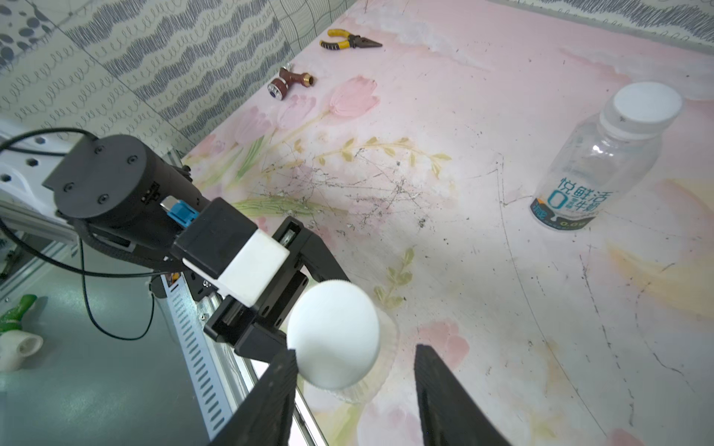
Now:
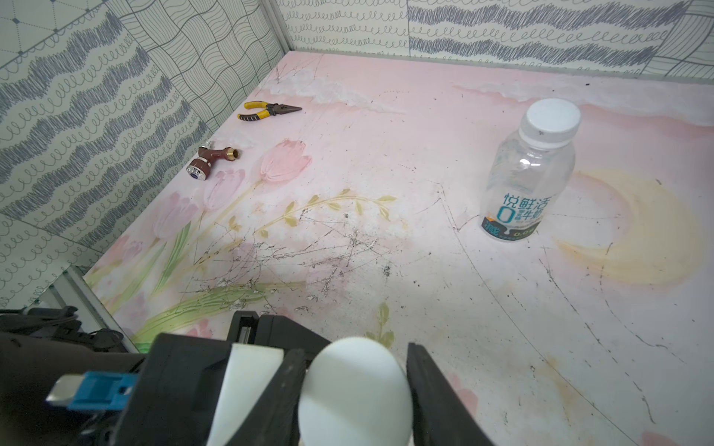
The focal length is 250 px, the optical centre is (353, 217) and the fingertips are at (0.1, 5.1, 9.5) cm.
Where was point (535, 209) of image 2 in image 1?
[591, 201]
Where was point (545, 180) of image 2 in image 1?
[618, 176]
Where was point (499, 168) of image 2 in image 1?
[567, 152]
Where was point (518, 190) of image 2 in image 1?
[578, 177]
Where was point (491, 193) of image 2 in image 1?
[551, 176]
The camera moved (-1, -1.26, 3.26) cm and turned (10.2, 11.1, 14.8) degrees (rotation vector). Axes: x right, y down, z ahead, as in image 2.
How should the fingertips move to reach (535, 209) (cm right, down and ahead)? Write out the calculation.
Match in image 1: (591, 201)
Lens distortion: small
With the camera's turn undone = (591, 201) rotated by (-10.2, -11.1, -14.8) degrees = (506, 199)
Shift in x = 506 - 535 = -29 px
Pixels from centre = 506 - 353 = 153 px
Depth = (focal length * move right - pixels from centre * move ahead) / shift = (250 * (-1) - 153 * 3.26) / (-29) = (-250 - 498.78) / (-29) = -748.78 / (-29) = 25.8 cm
Right of the camera = (x - centre x) * depth / focal length = (535 - 353) * 25.8 / 250 = 18.8 cm
Down from the camera = (y - centre y) * depth / focal length = (209 - 217) * 25.8 / 250 = -0.8 cm
From the fingertips = (right, down, depth) - fingertips = (18.8, -0.8, 25.8) - (0.1, 5.1, 9.5) = (18.7, -5.9, 16.3) cm
Would the fingertips close on that exact spot? no
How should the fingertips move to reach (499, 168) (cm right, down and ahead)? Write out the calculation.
Match in image 1: (567, 152)
Lens distortion: small
With the camera's turn undone = (567, 152) rotated by (-10.2, -11.1, -14.8) degrees = (474, 164)
Shift in x = 474 - 499 = -25 px
Pixels from centre = 474 - 353 = 121 px
Depth = (focal length * move right - pixels from centre * move ahead) / shift = (250 * (-1) - 121 * 3.26) / (-25) = (-250 - 394.46) / (-25) = -644.46 / (-25) = 25.8 cm
Right of the camera ≈ 15.0 cm
Down from the camera ≈ -4.7 cm
From the fingertips = (right, down, depth) - fingertips = (15.0, -4.7, 25.8) - (0.1, 5.1, 9.5) = (14.9, -9.8, 16.3) cm
Would the fingertips close on that exact spot? no
